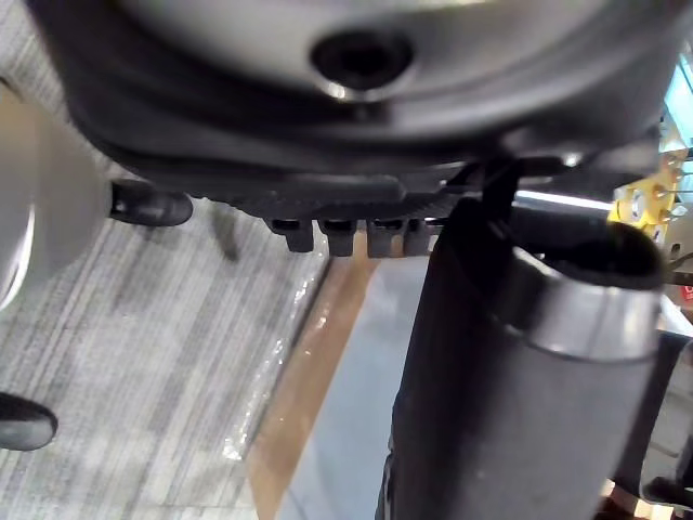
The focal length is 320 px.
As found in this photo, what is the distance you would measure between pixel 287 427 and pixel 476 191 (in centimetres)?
62.4

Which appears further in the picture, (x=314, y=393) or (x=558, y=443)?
(x=314, y=393)

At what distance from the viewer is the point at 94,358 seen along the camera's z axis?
548mm

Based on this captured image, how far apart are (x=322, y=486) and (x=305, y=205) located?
468 millimetres

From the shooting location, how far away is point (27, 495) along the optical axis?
0.53 m

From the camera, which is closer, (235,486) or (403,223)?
(403,223)

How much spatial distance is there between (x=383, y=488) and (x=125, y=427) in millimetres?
691

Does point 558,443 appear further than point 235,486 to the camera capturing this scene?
No

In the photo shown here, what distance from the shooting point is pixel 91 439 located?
561mm

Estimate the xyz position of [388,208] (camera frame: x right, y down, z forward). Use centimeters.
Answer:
(0.7, -1.8, 8.4)

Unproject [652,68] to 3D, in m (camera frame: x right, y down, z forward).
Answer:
(0.034, -0.024, 0.037)

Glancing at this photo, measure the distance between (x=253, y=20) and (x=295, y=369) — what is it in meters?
0.67

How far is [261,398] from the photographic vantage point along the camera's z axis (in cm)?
70.1

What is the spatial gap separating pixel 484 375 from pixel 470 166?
32mm

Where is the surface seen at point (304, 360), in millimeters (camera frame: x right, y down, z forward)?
(-110, 166, 632)

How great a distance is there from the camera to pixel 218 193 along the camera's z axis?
60 millimetres

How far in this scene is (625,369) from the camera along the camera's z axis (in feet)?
0.14

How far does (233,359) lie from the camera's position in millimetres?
658

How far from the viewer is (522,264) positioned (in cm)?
4.5

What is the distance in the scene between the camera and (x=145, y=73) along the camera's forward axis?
4.1 cm

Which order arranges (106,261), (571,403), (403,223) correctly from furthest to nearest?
1. (106,261)
2. (403,223)
3. (571,403)

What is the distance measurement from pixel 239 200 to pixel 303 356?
605 millimetres

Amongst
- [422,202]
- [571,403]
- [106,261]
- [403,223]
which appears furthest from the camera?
[106,261]
